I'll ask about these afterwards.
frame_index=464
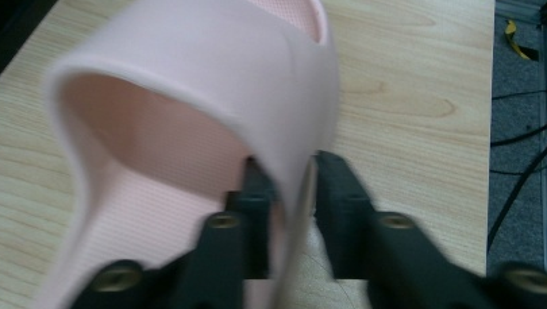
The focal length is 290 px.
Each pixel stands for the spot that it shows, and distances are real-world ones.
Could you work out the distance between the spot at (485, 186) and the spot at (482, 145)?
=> approx. 1.0 inches
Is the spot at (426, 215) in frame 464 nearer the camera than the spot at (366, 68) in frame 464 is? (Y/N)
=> Y
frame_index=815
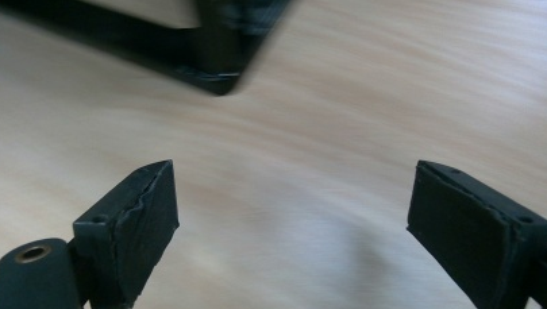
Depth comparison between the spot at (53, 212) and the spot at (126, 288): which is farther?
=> the spot at (53, 212)
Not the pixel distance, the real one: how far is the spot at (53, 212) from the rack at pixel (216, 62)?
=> approx. 4.2 inches
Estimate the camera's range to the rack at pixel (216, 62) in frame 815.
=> approx. 5.9 inches
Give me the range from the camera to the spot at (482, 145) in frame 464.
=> approx. 6.4 inches
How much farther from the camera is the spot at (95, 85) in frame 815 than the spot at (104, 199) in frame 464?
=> 1.6 inches
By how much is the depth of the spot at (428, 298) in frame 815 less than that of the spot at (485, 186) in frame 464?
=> 1.6 inches
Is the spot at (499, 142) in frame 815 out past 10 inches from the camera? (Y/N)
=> N
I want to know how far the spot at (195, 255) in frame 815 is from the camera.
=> approx. 4.9 inches
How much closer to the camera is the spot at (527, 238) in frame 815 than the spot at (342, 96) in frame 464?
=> 4.4 inches
